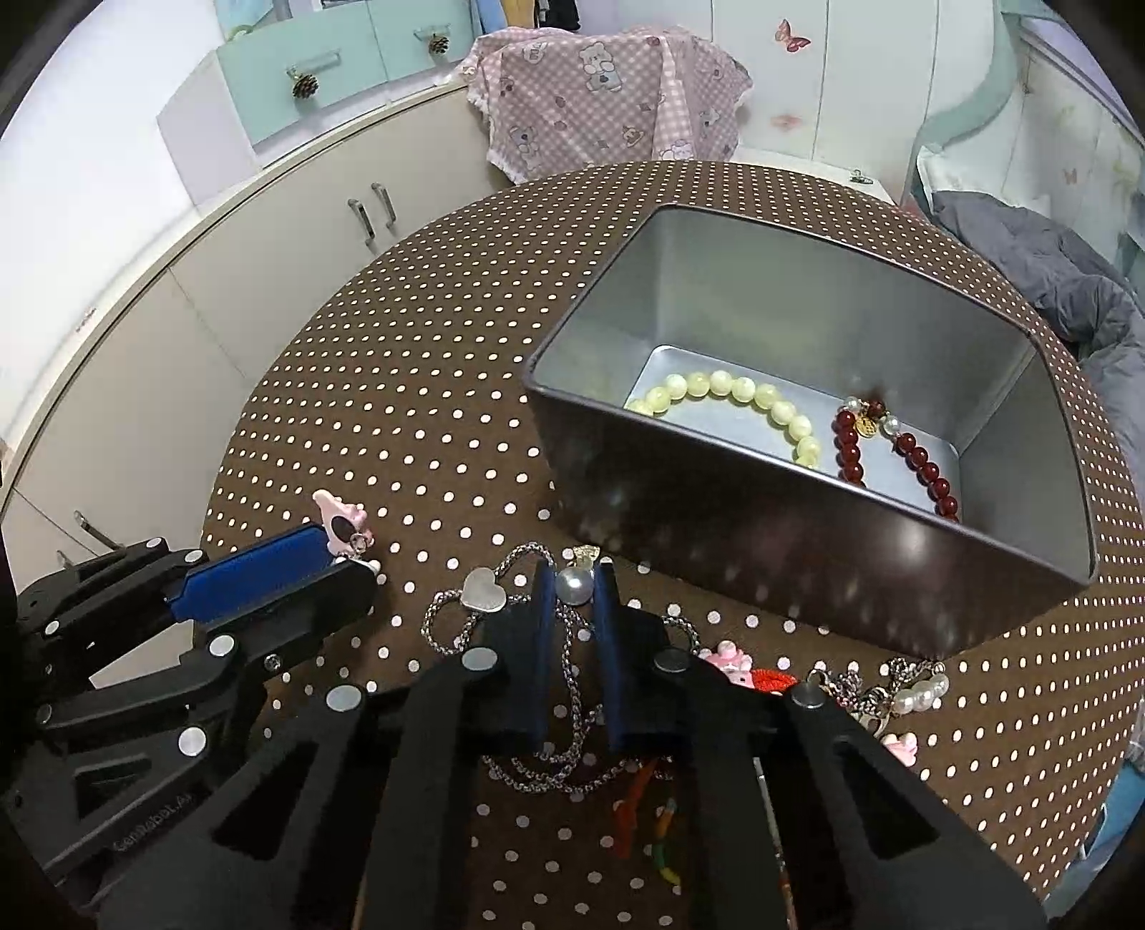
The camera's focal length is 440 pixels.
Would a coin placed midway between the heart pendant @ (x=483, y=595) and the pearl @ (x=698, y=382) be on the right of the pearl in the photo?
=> No
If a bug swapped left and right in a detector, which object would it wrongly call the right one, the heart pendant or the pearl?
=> The heart pendant
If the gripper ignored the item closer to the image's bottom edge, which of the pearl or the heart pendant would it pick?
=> The pearl
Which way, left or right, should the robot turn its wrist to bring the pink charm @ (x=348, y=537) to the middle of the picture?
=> Left
